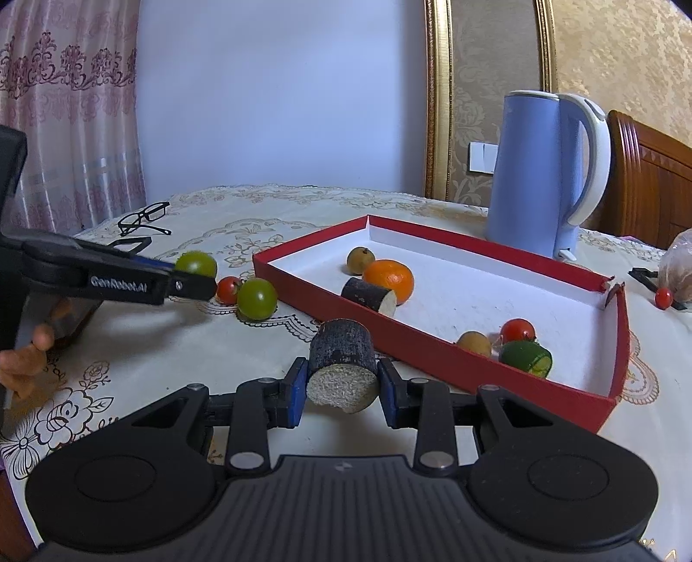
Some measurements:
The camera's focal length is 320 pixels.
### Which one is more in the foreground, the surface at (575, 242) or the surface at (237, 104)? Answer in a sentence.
Weighing the surface at (575, 242) against the surface at (237, 104) for camera distance, the nearer is the surface at (575, 242).

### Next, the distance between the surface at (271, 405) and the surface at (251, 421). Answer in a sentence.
The real-world distance between the surface at (271, 405) and the surface at (251, 421) is approximately 0.021 metres.

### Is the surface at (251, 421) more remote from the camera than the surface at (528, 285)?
No.

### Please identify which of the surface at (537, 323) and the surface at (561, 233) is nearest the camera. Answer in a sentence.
In this photo, of the surface at (537, 323) and the surface at (561, 233), the one closer to the camera is the surface at (537, 323).

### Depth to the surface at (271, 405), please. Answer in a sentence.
The z-distance from the camera to the surface at (271, 405) is 0.092 metres.

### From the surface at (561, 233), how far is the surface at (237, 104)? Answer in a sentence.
distance from the surface at (561, 233) to the surface at (237, 104) is roughly 1.128 metres

